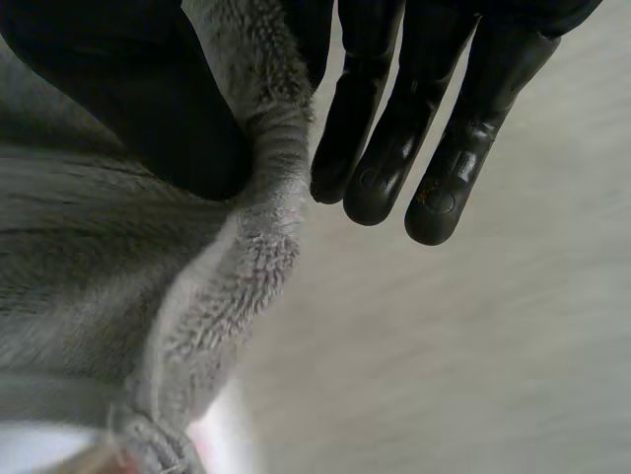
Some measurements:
Tell me the distance between the spot at pixel [507, 373] and the spot at pixel [561, 280].
Options: 28.9 cm | 55.6 cm | 15.0 cm | 7.8 cm
Answer: 15.0 cm
Next, the distance between the spot at pixel [557, 226] and the spot at pixel [629, 247].
Options: 4.4 cm | 12.2 cm | 6.1 cm | 8.7 cm
Answer: 8.7 cm
Along the viewing direction, how far away is the spot at pixel [561, 280]?
Options: 51.8 cm | 25.1 cm
Answer: 51.8 cm
What's the z-distance of the spot at pixel [587, 116] from the camera?
Options: 49.3 cm | 29.3 cm
Answer: 49.3 cm
Give me the depth of the spot at pixel [505, 165].
Options: 52.4 cm | 24.1 cm | 35.5 cm | 16.3 cm
Answer: 52.4 cm
